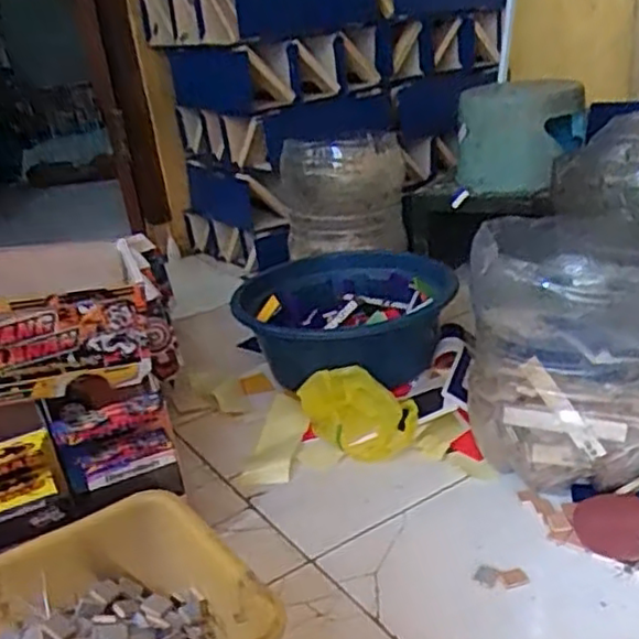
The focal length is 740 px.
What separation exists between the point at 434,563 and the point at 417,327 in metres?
0.385

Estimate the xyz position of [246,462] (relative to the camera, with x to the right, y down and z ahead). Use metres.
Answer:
(-0.098, 0.192, 0.986)

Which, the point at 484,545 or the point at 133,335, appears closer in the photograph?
the point at 484,545

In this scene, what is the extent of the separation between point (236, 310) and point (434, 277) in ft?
1.168

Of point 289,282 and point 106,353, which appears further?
point 289,282

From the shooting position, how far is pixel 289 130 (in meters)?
1.647

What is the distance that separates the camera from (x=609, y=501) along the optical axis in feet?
2.639

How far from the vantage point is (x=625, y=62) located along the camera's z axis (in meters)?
1.453

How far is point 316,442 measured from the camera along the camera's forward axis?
99.8 centimetres

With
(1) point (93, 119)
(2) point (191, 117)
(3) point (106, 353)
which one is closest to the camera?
(3) point (106, 353)

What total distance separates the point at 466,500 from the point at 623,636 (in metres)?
0.245

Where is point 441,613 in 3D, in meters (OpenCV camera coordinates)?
(0.120, 0.290, 0.706)

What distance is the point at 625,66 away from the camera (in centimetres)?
144.9

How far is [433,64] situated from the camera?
1693 millimetres

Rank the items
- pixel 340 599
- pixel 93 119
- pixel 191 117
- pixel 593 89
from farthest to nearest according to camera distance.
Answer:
1. pixel 93 119
2. pixel 191 117
3. pixel 593 89
4. pixel 340 599

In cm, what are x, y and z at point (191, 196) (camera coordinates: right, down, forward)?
(-30.6, -29.1, 182.9)

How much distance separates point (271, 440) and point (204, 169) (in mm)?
885

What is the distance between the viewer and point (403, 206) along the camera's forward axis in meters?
1.369

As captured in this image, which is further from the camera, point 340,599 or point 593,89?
point 593,89

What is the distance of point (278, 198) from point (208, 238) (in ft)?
1.143

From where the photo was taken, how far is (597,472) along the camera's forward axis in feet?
2.644

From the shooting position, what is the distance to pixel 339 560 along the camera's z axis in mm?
799

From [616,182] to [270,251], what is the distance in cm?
73.6
